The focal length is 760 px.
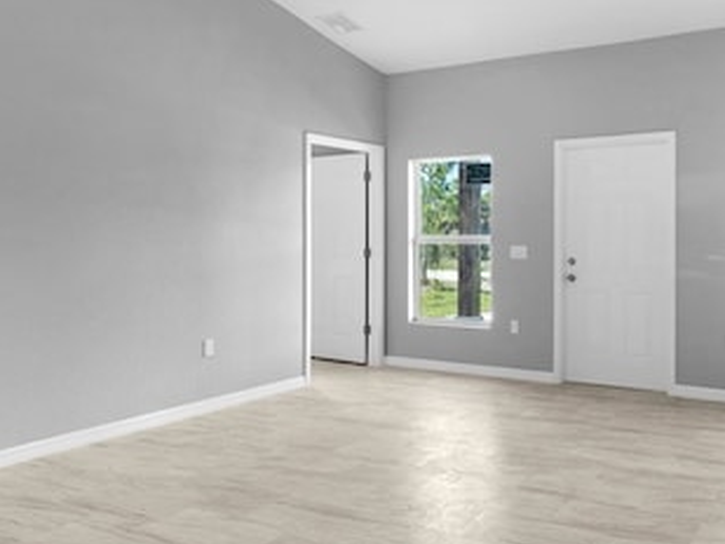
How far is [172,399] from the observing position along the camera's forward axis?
5.54m

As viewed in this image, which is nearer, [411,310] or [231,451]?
[231,451]

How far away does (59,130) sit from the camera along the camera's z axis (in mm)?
4828

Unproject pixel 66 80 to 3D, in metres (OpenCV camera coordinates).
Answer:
(-1.72, -1.15, 4.86)

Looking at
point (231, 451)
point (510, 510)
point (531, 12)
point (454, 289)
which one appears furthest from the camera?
point (454, 289)

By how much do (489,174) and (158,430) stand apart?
3.52 m

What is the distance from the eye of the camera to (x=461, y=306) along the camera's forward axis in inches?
282

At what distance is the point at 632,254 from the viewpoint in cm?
602

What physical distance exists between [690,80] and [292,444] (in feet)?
12.9

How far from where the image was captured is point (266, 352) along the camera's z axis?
6254 millimetres

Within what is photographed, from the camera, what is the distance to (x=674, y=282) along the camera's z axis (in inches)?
225

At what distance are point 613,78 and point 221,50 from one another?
3.06 metres

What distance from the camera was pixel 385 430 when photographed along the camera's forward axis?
5.04 meters

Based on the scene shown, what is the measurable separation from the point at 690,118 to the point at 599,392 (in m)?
2.29

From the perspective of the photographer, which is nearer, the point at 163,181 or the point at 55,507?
the point at 55,507

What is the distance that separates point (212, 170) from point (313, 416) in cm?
192

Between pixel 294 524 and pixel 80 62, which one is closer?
pixel 294 524

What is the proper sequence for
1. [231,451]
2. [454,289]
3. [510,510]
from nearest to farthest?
[510,510] → [231,451] → [454,289]

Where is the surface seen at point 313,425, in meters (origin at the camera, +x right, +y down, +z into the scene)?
(-0.30, 1.03, 5.25)

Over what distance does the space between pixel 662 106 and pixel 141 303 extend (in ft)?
13.4

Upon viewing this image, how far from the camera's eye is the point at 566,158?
6.34 m

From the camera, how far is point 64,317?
4893 millimetres

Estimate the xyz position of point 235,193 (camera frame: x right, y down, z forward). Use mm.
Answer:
(-916, -595, 5942)
